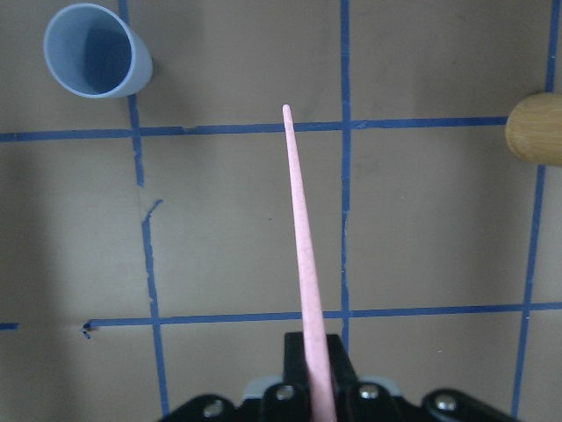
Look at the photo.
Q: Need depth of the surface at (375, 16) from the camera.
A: Approximately 0.450 m.
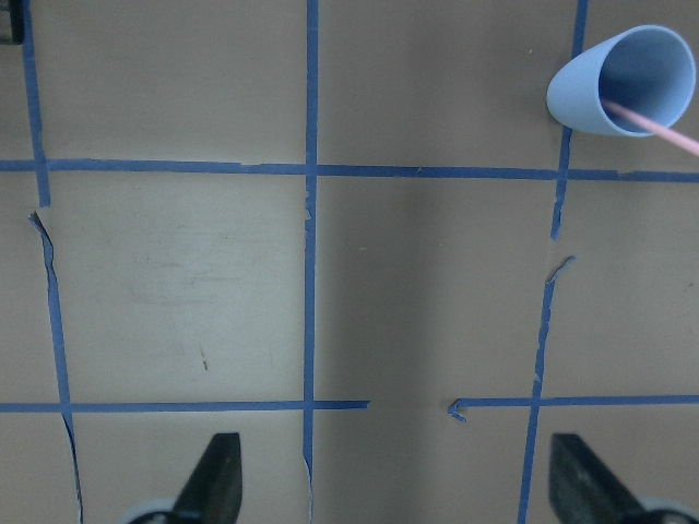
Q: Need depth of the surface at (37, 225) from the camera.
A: Approximately 0.461 m.
